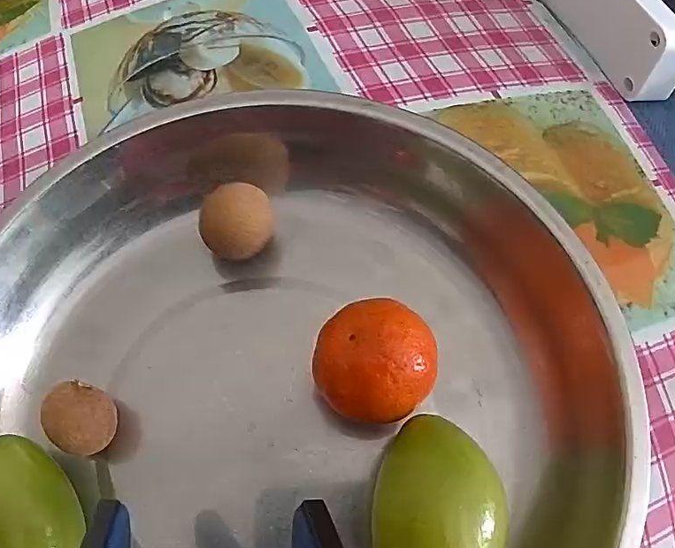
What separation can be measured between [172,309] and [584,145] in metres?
0.19

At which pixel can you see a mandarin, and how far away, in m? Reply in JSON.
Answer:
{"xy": [373, 359], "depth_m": 0.147}

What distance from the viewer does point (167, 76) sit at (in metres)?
0.24

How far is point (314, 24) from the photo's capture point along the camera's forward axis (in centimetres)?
25.2

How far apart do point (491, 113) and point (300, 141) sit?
0.09m

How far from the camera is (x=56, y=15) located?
261 millimetres

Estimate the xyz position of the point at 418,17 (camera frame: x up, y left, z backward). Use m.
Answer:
(0.132, -0.047, -0.257)

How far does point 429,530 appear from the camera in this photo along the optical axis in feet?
0.41

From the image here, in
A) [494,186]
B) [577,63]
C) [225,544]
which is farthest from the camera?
[577,63]

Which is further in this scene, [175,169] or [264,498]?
[175,169]

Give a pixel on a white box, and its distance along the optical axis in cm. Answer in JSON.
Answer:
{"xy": [603, 4], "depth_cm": 23.2}

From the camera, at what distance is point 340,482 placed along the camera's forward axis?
0.16 meters

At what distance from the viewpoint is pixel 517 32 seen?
10.14 inches

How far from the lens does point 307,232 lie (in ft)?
0.64

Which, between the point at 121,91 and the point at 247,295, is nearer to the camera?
the point at 247,295

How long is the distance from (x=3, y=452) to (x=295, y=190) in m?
0.14

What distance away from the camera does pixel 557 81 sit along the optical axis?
24.2 cm

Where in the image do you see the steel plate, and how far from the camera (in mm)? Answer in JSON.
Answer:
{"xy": [617, 337], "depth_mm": 150}

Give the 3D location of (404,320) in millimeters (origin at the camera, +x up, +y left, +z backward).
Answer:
(-13, -19, -152)

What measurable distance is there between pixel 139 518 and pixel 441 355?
11.3 cm
